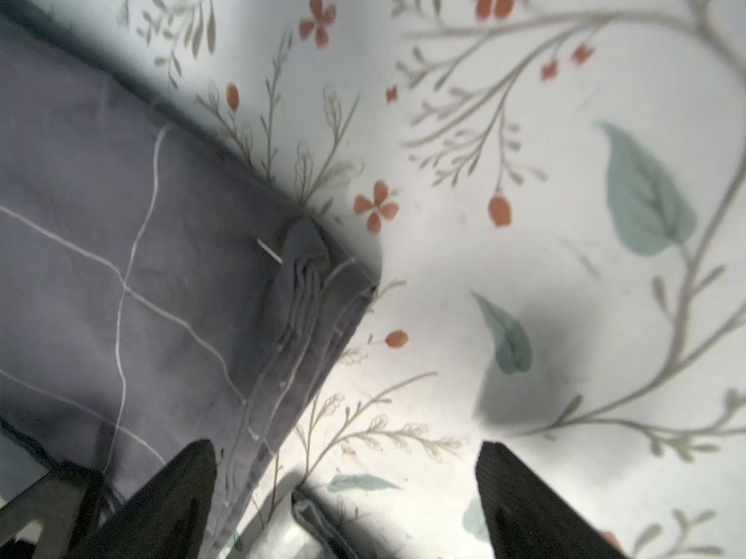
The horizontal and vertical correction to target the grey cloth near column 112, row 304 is ninety-nine millimetres left and twenty millimetres up.
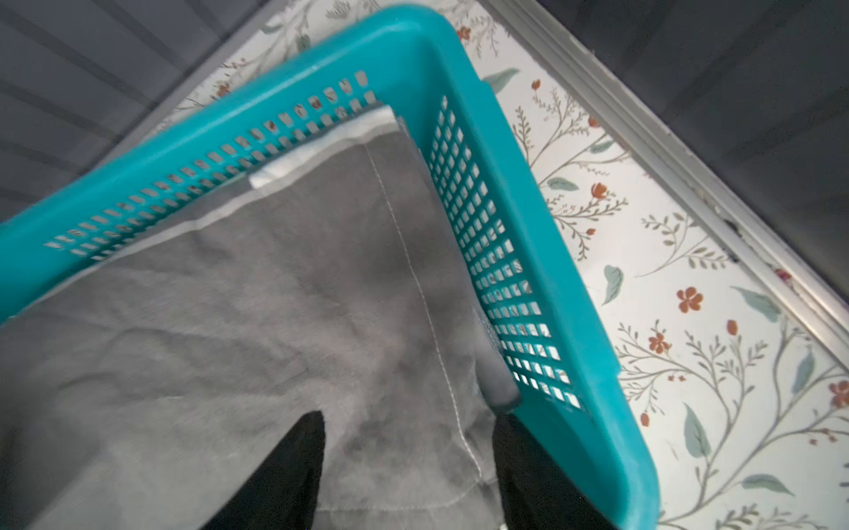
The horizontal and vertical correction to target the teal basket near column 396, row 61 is thirteen millimetres left and one hundred eight millimetres up.
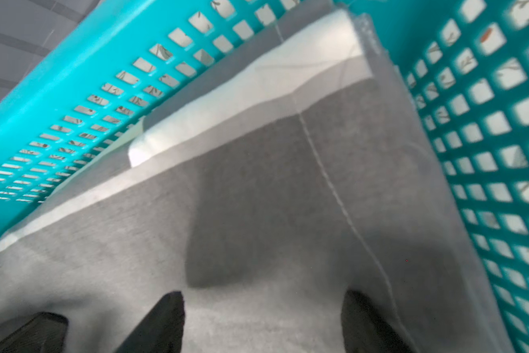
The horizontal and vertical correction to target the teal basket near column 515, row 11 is fifty-seven millimetres right and eighty-eight millimetres up.
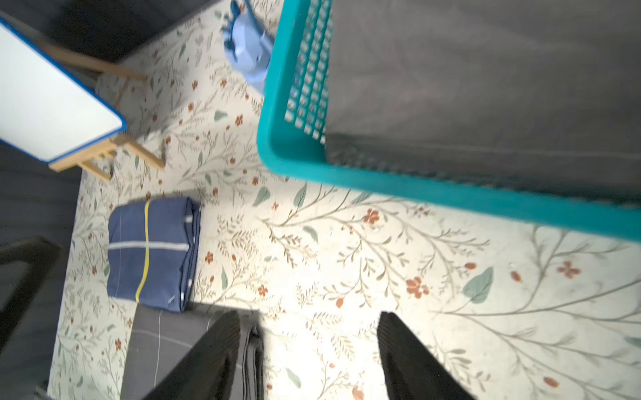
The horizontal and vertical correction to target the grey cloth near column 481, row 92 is one hundred seventeen millimetres right and seventy-nine millimetres up.
